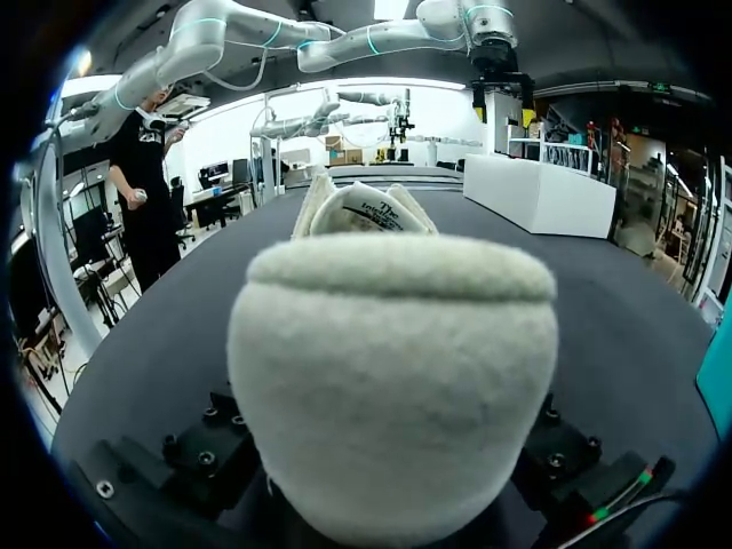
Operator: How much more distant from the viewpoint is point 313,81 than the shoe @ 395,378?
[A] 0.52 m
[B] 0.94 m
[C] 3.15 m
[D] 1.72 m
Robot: [C] 3.15 m
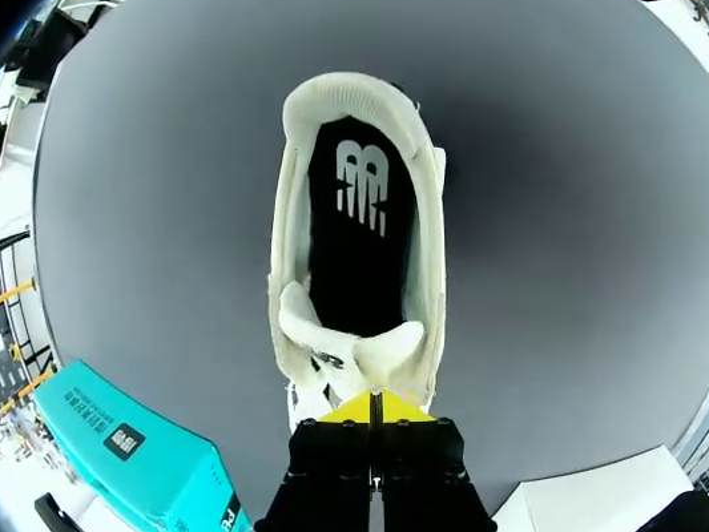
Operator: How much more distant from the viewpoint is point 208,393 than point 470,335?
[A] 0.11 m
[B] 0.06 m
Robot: [B] 0.06 m
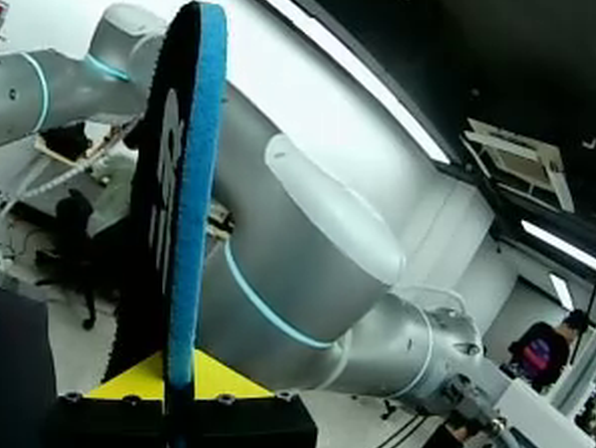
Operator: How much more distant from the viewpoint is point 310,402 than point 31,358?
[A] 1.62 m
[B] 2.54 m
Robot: [B] 2.54 m
